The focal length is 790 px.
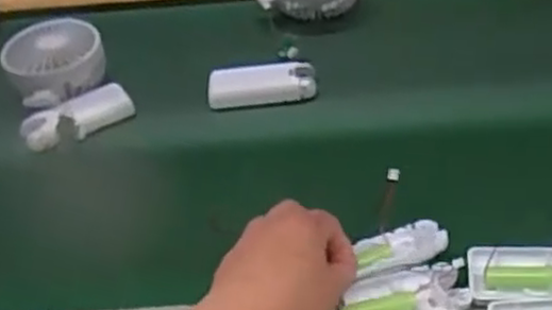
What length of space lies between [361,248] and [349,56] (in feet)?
0.766

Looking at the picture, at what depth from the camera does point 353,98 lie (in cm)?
68.1

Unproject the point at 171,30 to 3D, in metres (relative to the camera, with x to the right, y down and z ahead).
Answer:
(-0.098, -0.118, 0.758)

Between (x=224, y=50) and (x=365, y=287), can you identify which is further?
(x=224, y=50)

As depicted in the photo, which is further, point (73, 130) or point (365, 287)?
point (73, 130)

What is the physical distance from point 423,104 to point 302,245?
10.53 inches

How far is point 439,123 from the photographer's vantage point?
654 millimetres

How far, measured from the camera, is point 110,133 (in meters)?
0.666

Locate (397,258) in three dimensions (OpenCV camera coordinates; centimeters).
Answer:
(8.1, 6.9, 51.9)

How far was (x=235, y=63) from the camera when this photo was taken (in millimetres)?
715

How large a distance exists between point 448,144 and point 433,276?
165mm

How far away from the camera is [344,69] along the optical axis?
70.1 centimetres

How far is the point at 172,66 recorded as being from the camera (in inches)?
28.52

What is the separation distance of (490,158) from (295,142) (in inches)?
6.42

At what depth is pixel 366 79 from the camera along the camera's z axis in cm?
69.0

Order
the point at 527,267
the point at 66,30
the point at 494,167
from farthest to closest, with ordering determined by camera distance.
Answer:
the point at 66,30 > the point at 494,167 > the point at 527,267

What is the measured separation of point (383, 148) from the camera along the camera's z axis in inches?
25.73

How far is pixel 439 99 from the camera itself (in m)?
0.665

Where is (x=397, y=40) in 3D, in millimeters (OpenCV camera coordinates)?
(109, -102, 706)

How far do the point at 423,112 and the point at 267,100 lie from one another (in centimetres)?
13.5

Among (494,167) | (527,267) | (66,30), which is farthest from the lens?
(66,30)

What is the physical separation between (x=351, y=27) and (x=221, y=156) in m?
0.184
